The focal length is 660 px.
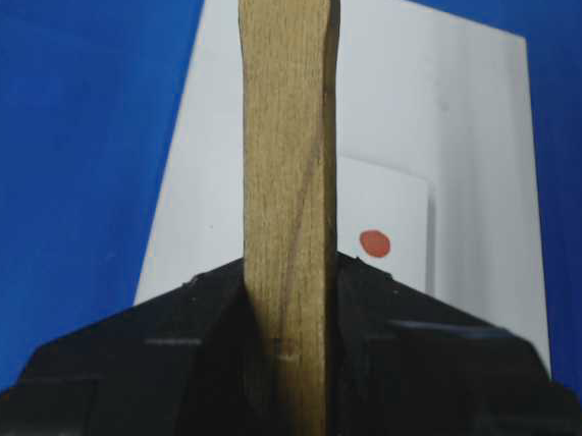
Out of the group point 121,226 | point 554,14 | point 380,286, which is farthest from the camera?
point 554,14

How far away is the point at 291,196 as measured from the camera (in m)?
0.121

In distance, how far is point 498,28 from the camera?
1.490 feet

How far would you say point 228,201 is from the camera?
0.342 m

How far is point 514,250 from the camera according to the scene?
380 mm

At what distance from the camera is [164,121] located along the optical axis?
0.353 meters

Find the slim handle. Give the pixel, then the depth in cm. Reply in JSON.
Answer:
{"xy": [287, 215], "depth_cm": 12.1}

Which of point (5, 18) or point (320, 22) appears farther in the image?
point (5, 18)

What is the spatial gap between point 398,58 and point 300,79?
0.313 metres

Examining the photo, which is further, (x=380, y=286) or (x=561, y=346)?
(x=561, y=346)

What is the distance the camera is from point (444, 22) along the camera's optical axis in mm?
442

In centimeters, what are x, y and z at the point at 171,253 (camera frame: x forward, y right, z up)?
(32.6, -5.9, -1.7)

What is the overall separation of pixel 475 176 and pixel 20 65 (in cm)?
26.1

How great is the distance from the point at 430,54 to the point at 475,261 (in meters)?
0.141

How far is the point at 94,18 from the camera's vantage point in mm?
371

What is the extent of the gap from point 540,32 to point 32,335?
0.380 m

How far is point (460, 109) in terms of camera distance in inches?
16.24

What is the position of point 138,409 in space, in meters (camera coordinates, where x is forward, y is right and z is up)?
(0.068, -0.016, -0.020)
